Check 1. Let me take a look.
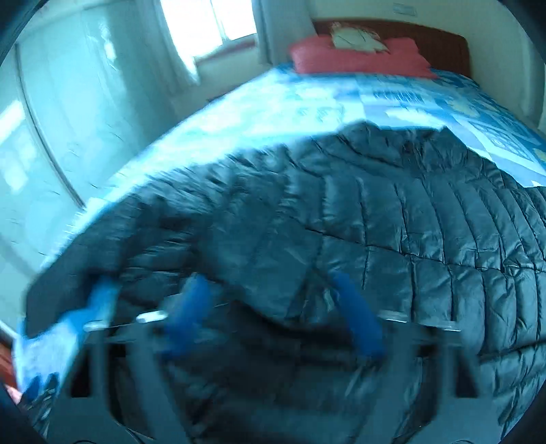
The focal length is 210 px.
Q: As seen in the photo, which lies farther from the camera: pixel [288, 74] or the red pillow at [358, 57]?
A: Pixel [288, 74].
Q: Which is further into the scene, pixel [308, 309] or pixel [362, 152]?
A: Pixel [362, 152].
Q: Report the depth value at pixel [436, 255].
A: 13.0 cm.
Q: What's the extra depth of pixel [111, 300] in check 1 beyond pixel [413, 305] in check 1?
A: 5.6 cm.
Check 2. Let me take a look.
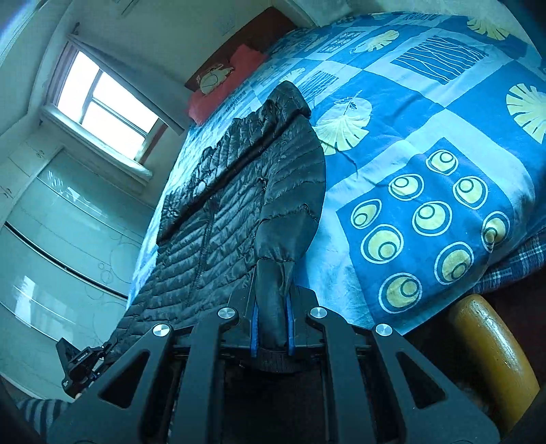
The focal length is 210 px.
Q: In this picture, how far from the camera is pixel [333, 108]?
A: 31.7 cm.
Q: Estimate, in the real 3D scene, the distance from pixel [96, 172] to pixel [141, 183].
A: 70.9 cm.
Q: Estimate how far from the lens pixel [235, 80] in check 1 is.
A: 151.0 cm.
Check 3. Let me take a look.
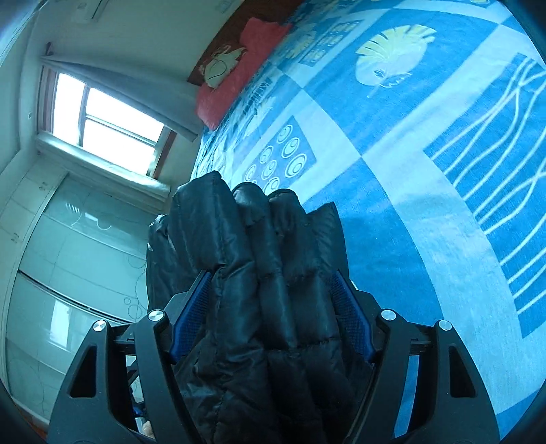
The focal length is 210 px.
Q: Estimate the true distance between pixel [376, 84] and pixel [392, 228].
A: 16.1 cm.
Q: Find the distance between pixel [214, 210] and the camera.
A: 11.7 cm.
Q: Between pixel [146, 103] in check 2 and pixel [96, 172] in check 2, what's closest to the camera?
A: Pixel [146, 103] in check 2.
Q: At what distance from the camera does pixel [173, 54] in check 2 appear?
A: 135.3 cm.
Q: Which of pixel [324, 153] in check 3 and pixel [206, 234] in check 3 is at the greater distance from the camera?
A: Pixel [324, 153] in check 3.
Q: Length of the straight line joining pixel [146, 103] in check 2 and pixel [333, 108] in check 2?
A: 206.6 cm.
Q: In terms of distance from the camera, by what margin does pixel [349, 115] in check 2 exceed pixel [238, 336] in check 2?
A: 21.0 cm.
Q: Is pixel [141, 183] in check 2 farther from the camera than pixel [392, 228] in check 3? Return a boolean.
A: True
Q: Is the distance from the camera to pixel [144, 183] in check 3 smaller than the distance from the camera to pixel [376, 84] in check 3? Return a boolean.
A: False
